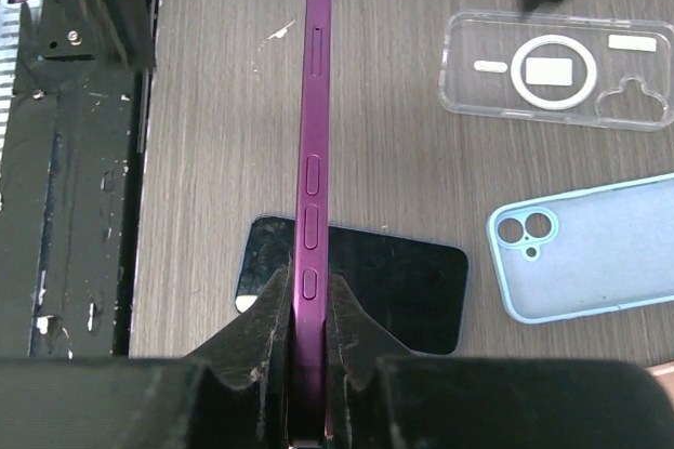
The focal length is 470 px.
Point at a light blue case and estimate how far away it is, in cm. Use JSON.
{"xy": [648, 240], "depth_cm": 29.0}
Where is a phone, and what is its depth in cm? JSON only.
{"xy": [406, 275], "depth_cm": 30.0}
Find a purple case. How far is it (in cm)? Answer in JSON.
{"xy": [311, 237], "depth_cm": 10.9}
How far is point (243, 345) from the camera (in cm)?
8.6
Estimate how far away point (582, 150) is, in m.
0.308
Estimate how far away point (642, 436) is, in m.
0.031
